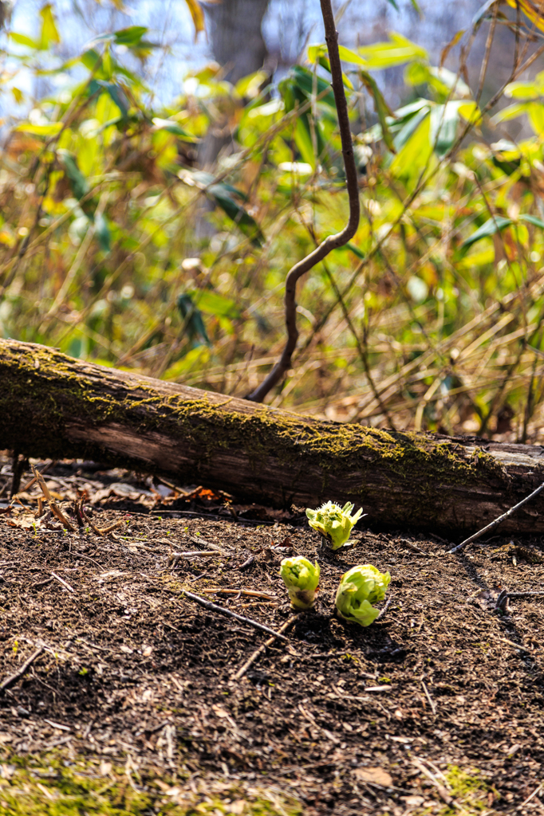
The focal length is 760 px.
1. check: width of the butterbur sprout @ <361, 594> < 9 cm? Return JSON.
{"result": true}
2. What's the range from the camera to the butterbur sprout @ <361, 594>, in cm? Return JSON.
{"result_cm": 72.0}
